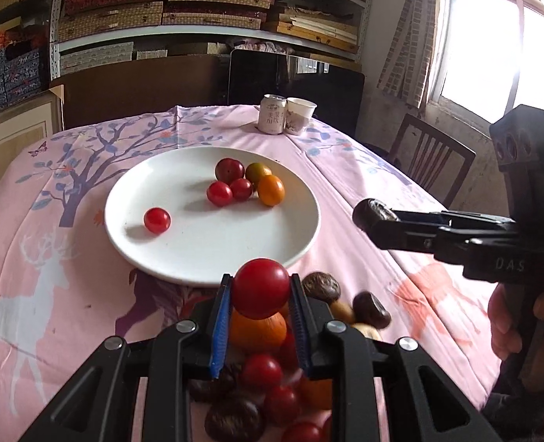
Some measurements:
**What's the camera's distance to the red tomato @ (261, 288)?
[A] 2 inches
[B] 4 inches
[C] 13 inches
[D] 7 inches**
[B]

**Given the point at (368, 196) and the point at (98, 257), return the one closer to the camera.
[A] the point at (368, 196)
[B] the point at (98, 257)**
[B]

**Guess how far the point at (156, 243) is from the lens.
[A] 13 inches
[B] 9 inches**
[B]

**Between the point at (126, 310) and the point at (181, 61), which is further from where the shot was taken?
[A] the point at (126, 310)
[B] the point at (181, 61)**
[B]

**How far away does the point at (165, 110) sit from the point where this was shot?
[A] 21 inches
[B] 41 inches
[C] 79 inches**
[B]

